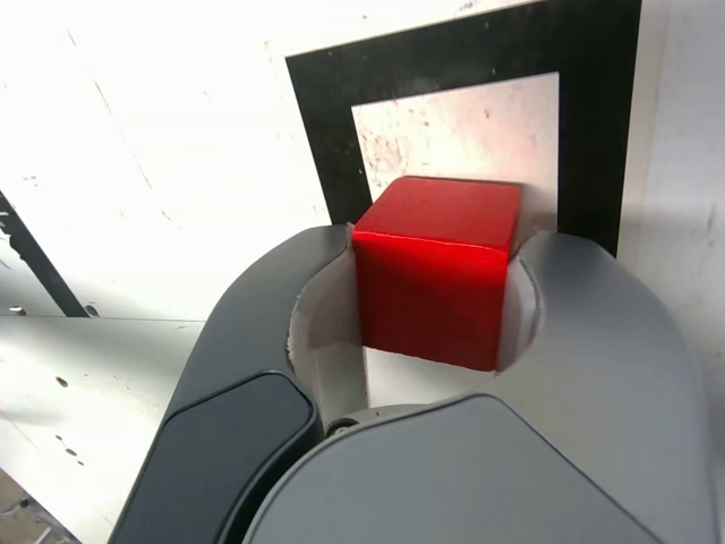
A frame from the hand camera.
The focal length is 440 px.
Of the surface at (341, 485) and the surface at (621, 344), the surface at (341, 485) is higher.
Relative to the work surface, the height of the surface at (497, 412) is 9.7 centimeters.
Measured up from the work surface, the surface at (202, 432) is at 10.8 centimeters.
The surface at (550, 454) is 10.2 centimeters above the work surface.
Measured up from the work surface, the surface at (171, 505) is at 11.9 centimeters.
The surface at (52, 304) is 0.0 centimeters above the work surface.
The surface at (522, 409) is 9.6 centimeters above the work surface.
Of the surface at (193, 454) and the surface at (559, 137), the surface at (193, 454) is higher.
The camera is 13.9 centimeters above the work surface.
